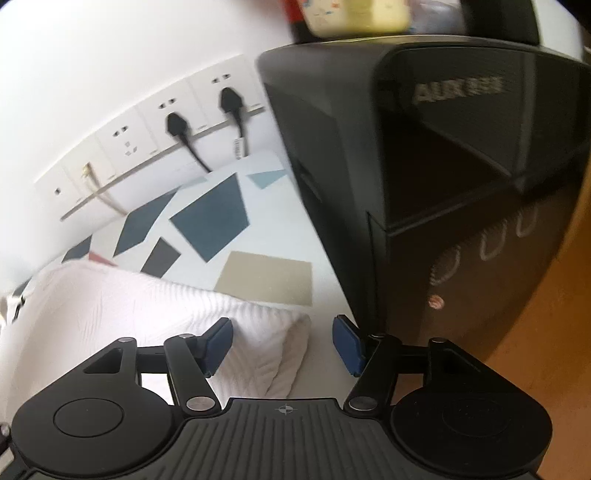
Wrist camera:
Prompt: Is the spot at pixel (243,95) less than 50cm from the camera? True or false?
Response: true

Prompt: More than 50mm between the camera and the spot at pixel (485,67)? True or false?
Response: true

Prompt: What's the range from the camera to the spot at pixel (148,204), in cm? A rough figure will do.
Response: 41

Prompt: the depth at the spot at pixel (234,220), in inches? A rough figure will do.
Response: 12

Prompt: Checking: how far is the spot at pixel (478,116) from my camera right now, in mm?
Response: 100

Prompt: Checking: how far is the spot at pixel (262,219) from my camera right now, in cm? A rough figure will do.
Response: 28

